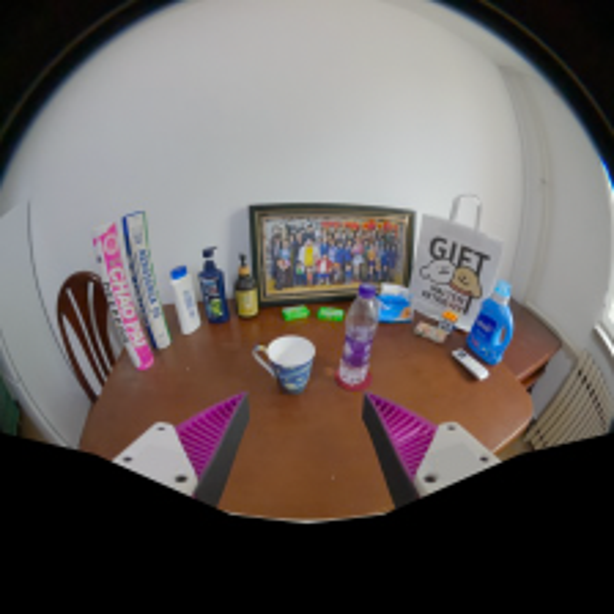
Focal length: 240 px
1. Compute the depth of the round wooden table at <302, 472> in camera coordinates. I need it in cm. Leave out the unit.
33.7
2. From the camera's point of view, which is nearer: the spot at pixel <453, 193> or the spot at pixel <204, 127>?
spot at pixel <204, 127>
3. Which is at a greater distance from the camera, the spot at pixel <442, 278> or the spot at pixel <453, 190>?
spot at pixel <453, 190>
4. Where along the depth axis is the spot at pixel <453, 390>, counting from the camera (cm)? Leave out the unit.
48.7
5. Determine whether the spot at pixel <445, 333> is located at a distance greater than 100 cm from the camera. Return a boolean.
False
6. How far into the scene is the spot at pixel <508, 354>, counting from the camera (cm)? Leave out the unit.
59.7
